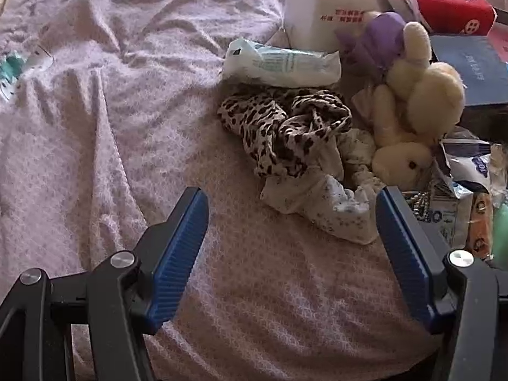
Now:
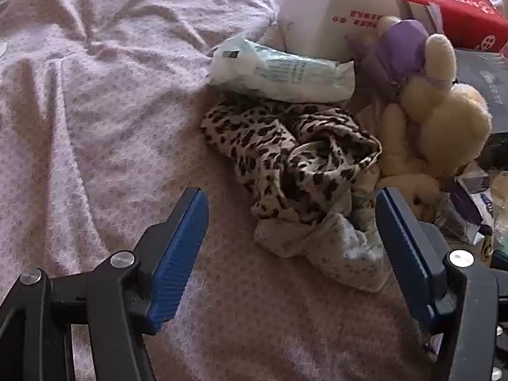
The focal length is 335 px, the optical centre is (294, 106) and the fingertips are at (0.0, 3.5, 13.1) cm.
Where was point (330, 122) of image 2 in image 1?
[313, 98]
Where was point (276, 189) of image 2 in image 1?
[268, 150]
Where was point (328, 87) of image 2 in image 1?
[316, 73]
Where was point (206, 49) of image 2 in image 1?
[221, 52]
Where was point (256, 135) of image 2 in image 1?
[257, 113]
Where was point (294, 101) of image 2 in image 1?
[290, 86]
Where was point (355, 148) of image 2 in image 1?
[332, 117]
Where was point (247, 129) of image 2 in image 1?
[251, 110]
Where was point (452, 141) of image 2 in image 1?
[433, 111]
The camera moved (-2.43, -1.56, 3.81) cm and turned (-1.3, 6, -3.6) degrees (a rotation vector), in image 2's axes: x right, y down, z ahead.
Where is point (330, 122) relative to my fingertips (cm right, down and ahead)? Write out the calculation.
Same point in image 1: (313, 98)
Lens distortion: small
Without the rotation = (313, 98) rotated by (1.3, -6, 3.6) degrees = (279, 91)
Disparity in x = 279 - 330 = -51 px
Pixels from centre = 279 - 294 = -15 px
Depth = (focal length * move right - pixels from centre * move ahead) / disparity = (335 * (-2.43) - (-15) * 3.81) / (-51) = (-814.05 - (-57.15)) / (-51) = -756.9 / (-51) = 14.8 cm
Right of the camera = (x - centre x) * depth / focal length = (330 - 294) * 14.8 / 335 = 1.6 cm
Down from the camera = (y - centre y) * depth / focal length = (122 - 106) * 14.8 / 335 = 0.7 cm
Offset = (right, down, depth) - fingertips = (1.6, 0.7, 14.8) - (0.0, 3.5, 13.1) = (1.6, -2.8, 1.7) cm
Is that point where the fingertips would close? no
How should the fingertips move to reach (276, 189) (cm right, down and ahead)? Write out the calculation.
Same point in image 1: (268, 150)
Lens distortion: small
Without the rotation = (268, 150) rotated by (1.3, -6, 3.6) degrees = (230, 140)
Disparity in y = 140 - 189 = -49 px
Pixels from centre = 140 - 106 = 34 px
Depth = (focal length * move down - pixels from centre * move ahead) / disparity = (335 * (-1.56) - 34 * 3.81) / (-49) = (-522.6 - 129.54) / (-49) = -652.14 / (-49) = 13.3 cm
Right of the camera = (x - centre x) * depth / focal length = (276 - 294) * 13.3 / 335 = -0.7 cm
Down from the camera = (y - centre y) * depth / focal length = (189 - 106) * 13.3 / 335 = 3.3 cm
Offset = (right, down, depth) - fingertips = (-0.7, 3.3, 13.3) - (0.0, 3.5, 13.1) = (-0.7, -0.2, 0.2) cm
Is that point where the fingertips would close? yes
